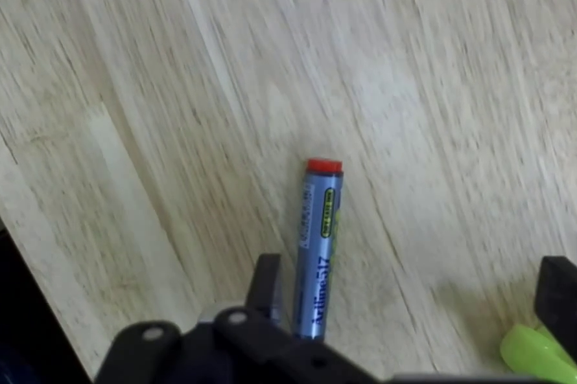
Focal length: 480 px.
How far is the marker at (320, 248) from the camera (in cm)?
24.0
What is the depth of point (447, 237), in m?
0.254
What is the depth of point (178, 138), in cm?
23.4
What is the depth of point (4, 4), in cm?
21.8
